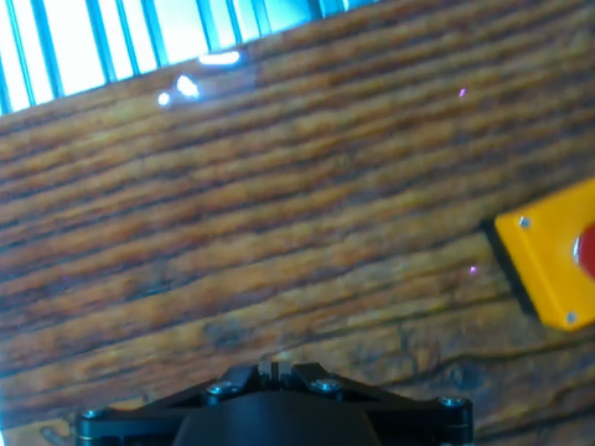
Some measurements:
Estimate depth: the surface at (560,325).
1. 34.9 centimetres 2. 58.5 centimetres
1.
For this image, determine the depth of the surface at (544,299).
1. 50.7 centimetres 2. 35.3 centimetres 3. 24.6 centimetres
2.
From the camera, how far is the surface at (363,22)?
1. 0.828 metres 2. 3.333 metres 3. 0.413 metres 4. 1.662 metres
3.
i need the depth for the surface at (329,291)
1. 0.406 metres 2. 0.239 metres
1.
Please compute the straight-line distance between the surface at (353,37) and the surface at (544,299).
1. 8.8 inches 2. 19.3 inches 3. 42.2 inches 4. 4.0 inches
1.
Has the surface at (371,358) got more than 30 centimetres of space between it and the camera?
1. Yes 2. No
1.
